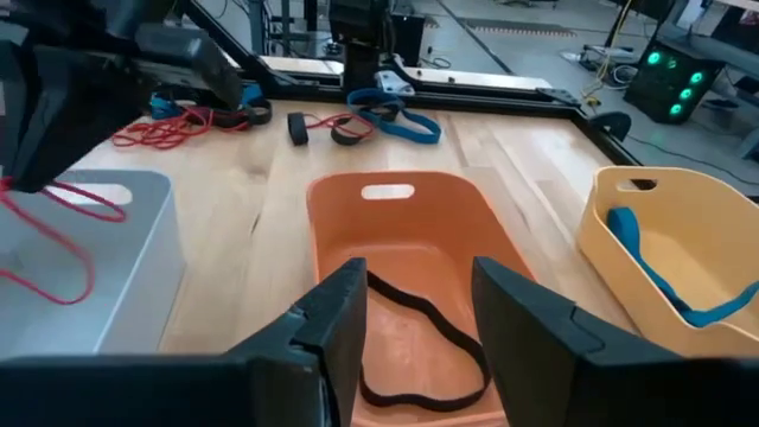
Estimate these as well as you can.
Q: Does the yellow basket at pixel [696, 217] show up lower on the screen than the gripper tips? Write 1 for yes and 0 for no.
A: 0.
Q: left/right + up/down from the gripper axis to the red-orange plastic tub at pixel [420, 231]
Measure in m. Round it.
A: 0.03 m to the right; 0.09 m down.
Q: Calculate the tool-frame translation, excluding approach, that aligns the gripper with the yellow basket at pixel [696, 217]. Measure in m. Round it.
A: 0.32 m to the right; 0.09 m down.
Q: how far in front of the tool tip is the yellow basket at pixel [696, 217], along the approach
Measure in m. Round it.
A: 0.27 m.
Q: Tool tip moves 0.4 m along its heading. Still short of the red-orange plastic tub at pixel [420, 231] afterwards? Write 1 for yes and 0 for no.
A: 0
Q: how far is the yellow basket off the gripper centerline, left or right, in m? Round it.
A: 0.32 m to the right.
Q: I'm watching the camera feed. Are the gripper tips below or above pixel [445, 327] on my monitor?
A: Above.
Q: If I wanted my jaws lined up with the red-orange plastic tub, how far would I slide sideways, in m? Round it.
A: 0.03 m to the right.
